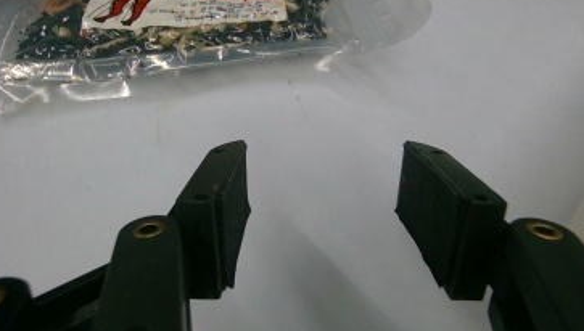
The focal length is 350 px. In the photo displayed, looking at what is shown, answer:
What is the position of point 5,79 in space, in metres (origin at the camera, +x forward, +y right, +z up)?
(0.204, -0.168, 0.051)

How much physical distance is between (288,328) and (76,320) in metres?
0.081

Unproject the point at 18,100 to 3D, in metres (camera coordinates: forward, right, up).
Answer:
(0.197, -0.155, 0.037)

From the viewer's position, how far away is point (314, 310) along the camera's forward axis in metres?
0.132

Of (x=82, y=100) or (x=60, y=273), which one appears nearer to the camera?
(x=60, y=273)

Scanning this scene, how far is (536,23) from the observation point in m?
0.228

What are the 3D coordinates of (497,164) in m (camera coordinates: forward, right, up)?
(0.167, 0.099, 0.000)

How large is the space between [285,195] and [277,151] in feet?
0.082

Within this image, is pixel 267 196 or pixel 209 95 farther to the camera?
pixel 209 95

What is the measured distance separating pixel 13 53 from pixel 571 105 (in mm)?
317

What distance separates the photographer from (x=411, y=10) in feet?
0.783

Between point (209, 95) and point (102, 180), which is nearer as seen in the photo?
point (102, 180)

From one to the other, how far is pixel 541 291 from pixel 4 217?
19.5 cm

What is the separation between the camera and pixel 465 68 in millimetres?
204

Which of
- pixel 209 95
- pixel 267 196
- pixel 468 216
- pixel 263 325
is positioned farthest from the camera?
pixel 209 95

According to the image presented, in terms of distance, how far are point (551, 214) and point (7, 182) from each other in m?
0.250

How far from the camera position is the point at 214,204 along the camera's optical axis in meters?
0.072

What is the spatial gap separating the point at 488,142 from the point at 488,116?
0.060 ft

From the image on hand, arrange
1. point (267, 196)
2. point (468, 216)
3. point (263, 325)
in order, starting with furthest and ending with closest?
point (267, 196), point (263, 325), point (468, 216)

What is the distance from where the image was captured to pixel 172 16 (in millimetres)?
200

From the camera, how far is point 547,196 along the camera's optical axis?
0.157 metres

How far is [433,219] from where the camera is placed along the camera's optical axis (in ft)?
0.275

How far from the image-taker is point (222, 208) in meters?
0.074
